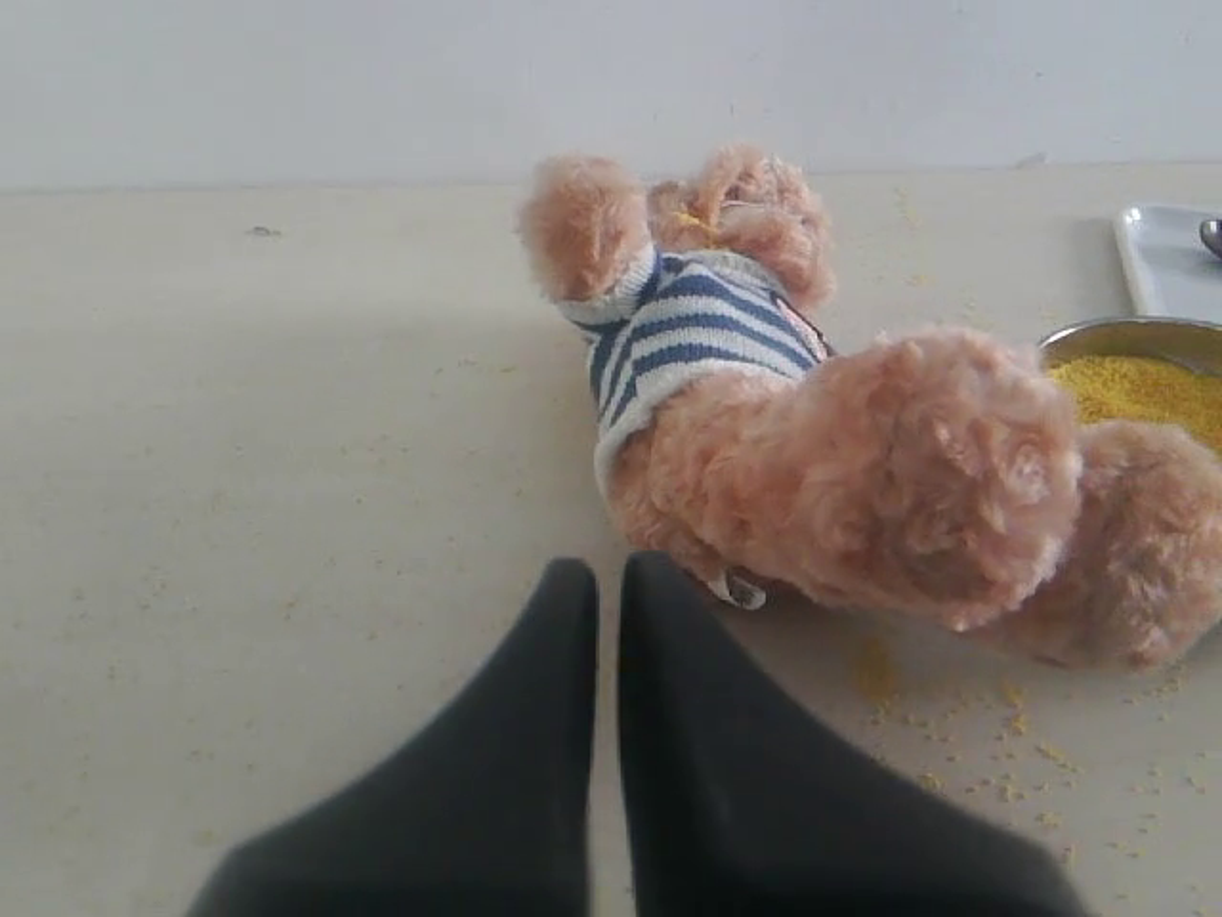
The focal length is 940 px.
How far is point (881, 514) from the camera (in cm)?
21.0
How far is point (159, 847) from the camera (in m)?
0.278
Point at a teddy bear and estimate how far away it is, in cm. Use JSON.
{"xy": [913, 476], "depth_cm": 20.6}
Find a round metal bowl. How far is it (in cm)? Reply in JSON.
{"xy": [1186, 342], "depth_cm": 38.3}
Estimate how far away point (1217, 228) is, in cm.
58.7
